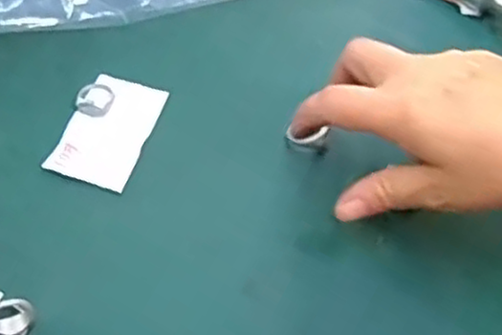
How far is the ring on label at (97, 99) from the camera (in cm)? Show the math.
Endpoints: (75, 99), (114, 99)
True size ≈ 2.4 cm
Size in the image = 114 - 75 = 39 px
Focal length ≈ 700 px
Distance = focal length · true size / size in the image = 700 · 2.4 / 39 = 43.1 cm
